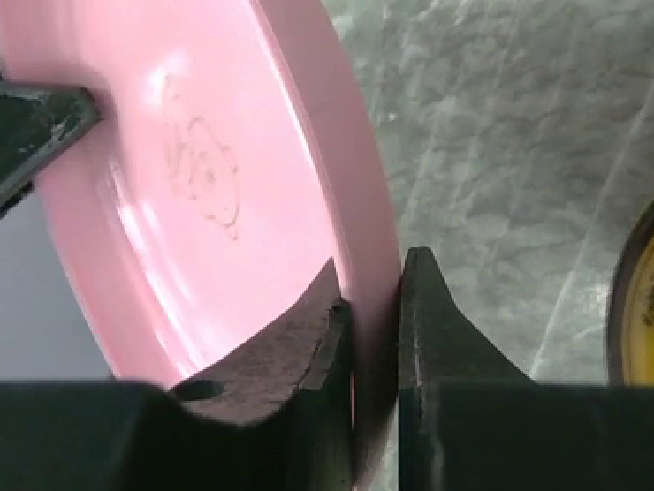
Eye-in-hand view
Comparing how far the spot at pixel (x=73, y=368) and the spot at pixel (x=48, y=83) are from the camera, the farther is the spot at pixel (x=73, y=368).
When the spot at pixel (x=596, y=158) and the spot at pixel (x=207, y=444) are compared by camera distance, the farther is the spot at pixel (x=596, y=158).
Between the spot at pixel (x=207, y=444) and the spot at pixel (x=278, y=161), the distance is 4.8 inches.
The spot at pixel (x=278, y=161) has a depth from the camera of 6.3 inches.
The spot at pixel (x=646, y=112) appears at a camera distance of 9.3 inches.
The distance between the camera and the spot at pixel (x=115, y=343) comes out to 10.3 inches.
